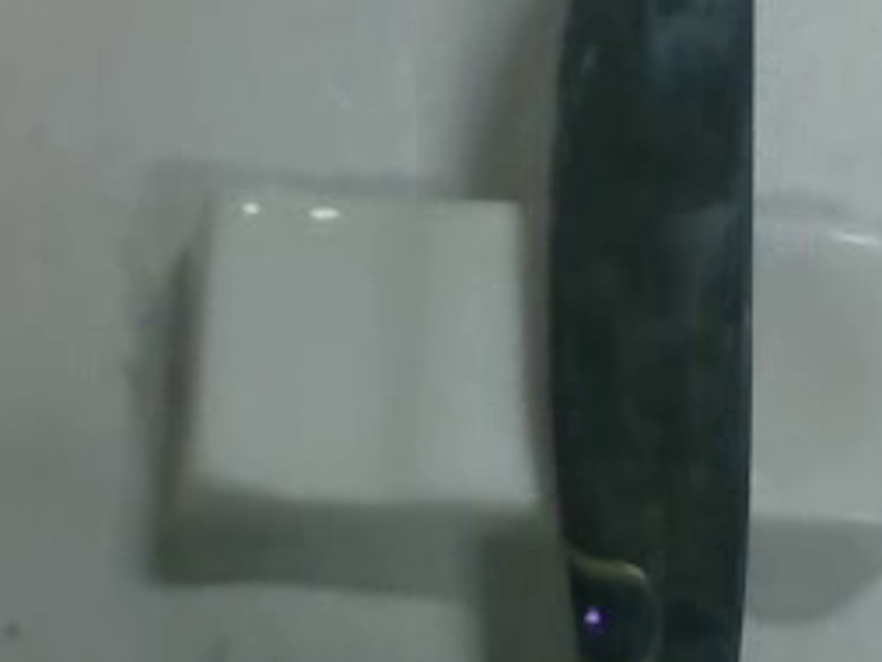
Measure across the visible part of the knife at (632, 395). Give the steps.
Real span ≈ 1.8 cm
Edge pixels: (552, 395), (748, 397)
Span in pixels = √((748 - 552)² + (397 - 395)²) = 196 px
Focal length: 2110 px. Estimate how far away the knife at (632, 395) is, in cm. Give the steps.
Depth = focal length × real span / span in pixels = 2110 × 1.8 / 196 = 19.4 cm
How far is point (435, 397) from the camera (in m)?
0.195
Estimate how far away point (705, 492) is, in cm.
19.5
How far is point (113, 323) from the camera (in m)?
0.212
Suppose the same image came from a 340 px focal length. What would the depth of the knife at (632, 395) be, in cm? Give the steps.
Depth = focal length × real span / span in pixels = 340 × 1.8 / 196 = 3.1 cm
